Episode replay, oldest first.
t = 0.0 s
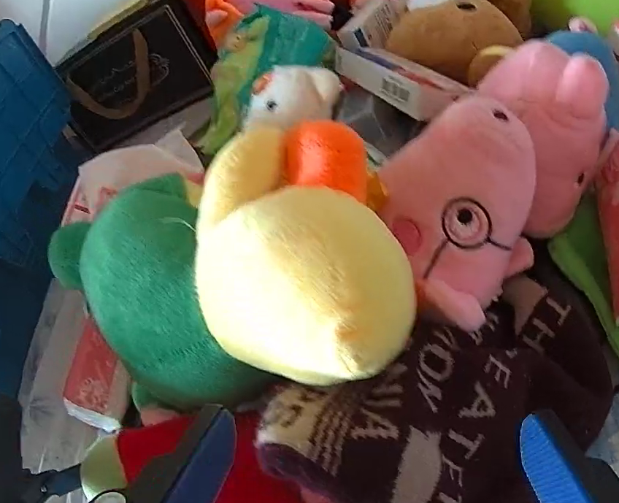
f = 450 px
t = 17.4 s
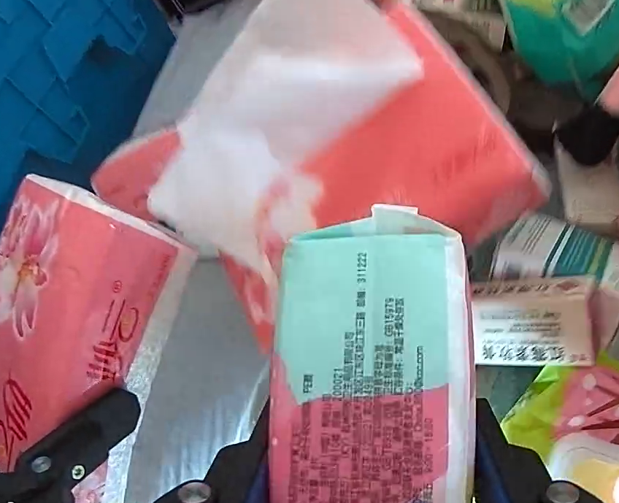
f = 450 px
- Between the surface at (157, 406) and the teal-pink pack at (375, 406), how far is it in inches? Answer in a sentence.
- Taking depth into account, the teal-pink pack at (375, 406) and the surface at (157, 406) are 8.7 in apart.
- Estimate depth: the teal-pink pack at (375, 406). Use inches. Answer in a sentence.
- The distance from the camera to the teal-pink pack at (375, 406) is 3.5 in.
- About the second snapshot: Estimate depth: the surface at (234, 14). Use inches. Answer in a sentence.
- The estimated depth of the surface at (234, 14) from the camera is 18.9 in.
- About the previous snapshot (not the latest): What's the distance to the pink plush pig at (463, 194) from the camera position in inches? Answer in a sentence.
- The pink plush pig at (463, 194) sits 7.8 in from the camera.
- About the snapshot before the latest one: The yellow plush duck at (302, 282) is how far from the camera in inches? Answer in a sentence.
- The depth of the yellow plush duck at (302, 282) is 5.3 in.
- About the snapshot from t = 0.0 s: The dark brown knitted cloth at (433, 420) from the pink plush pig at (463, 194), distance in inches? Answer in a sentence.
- A string stretched from the dark brown knitted cloth at (433, 420) to the pink plush pig at (463, 194) would measure 4.1 in.
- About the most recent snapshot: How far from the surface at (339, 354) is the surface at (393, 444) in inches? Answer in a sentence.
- A straight line from the surface at (393, 444) to the surface at (339, 354) would be 0.9 in long.
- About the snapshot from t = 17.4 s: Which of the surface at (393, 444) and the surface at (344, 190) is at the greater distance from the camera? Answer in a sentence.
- From the camera's viewpoint, the farther of the surface at (393, 444) and the surface at (344, 190) is the surface at (344, 190).
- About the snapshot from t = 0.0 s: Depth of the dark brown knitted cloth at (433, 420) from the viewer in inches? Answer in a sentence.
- Looking through the camera, the dark brown knitted cloth at (433, 420) is about 6.7 in away.
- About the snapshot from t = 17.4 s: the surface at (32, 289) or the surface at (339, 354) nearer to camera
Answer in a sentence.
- The surface at (32, 289) and the surface at (339, 354) differ in depth, and the closer of them is the surface at (339, 354).
